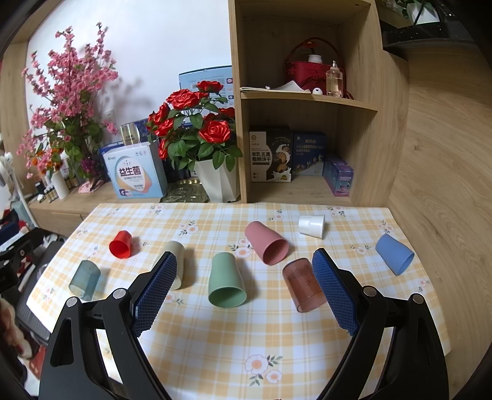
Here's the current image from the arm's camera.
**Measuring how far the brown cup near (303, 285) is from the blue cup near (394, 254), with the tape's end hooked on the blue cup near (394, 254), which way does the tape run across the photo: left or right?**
left

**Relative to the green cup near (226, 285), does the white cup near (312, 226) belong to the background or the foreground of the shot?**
the background

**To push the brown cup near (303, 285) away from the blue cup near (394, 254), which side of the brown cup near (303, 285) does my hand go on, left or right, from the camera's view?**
right

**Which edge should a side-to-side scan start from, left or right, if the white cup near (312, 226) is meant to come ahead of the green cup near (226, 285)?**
right

